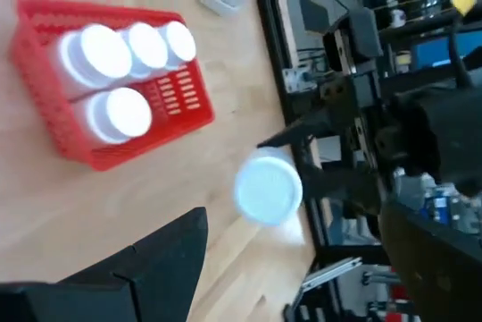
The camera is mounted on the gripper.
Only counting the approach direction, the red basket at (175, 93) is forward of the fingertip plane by 0.23 m.
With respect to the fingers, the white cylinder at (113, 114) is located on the left.
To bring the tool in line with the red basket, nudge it left.
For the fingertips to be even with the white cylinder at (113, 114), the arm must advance 0.10 m.
